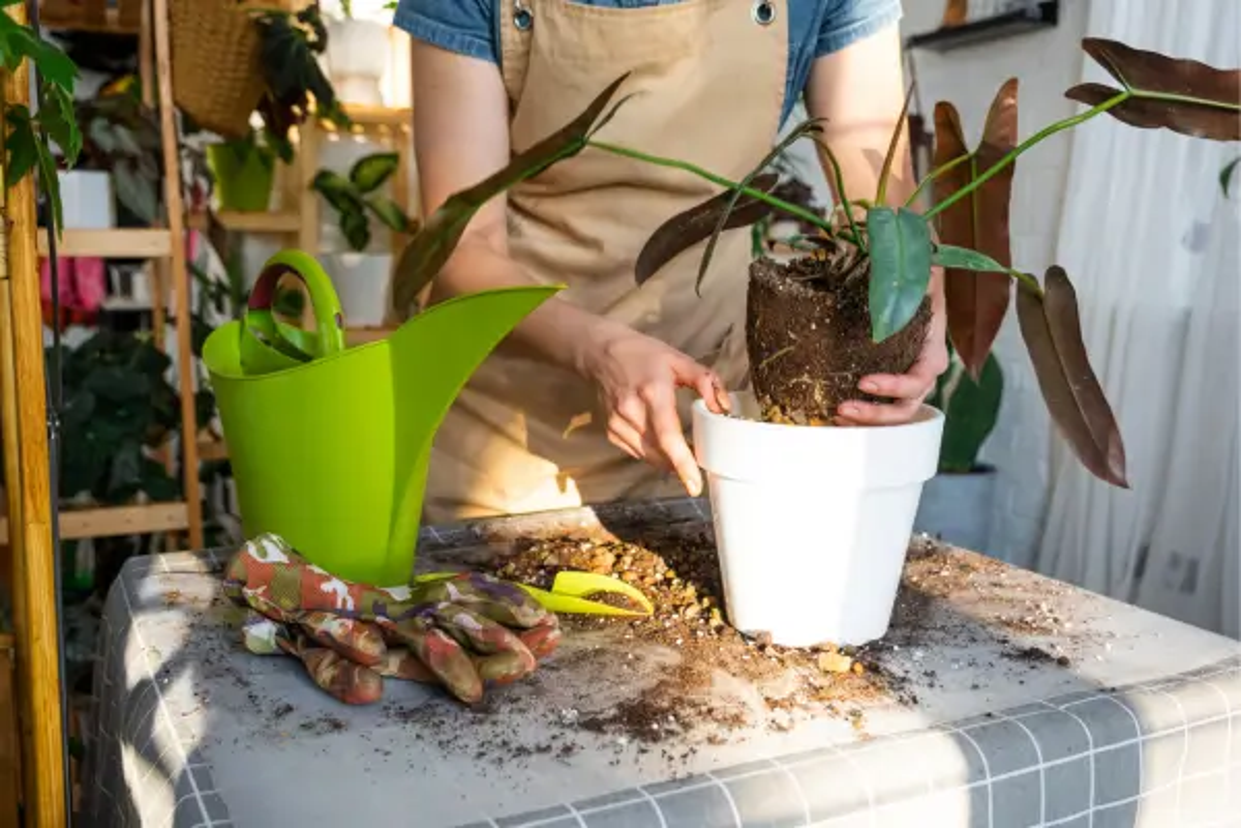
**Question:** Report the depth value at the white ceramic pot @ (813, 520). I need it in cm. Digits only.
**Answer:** 115.7

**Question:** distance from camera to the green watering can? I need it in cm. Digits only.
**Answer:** 119.4

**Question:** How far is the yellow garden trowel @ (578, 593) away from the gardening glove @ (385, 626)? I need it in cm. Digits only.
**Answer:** 18.4

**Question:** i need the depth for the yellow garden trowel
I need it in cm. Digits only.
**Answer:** 126.7

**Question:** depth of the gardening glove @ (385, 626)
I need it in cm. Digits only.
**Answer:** 112.7

